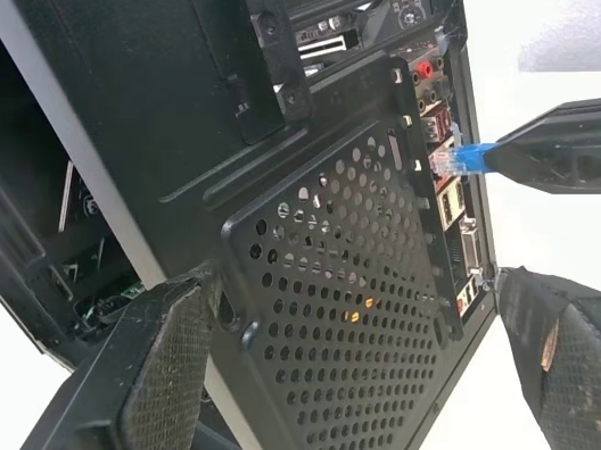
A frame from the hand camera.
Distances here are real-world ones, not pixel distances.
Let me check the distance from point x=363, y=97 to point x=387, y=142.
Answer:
0.022 metres
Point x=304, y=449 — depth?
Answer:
0.159 metres
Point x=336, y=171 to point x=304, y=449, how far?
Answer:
0.101 metres
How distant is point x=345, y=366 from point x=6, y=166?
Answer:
0.266 metres
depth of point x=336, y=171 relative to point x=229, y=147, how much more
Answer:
0.031 metres
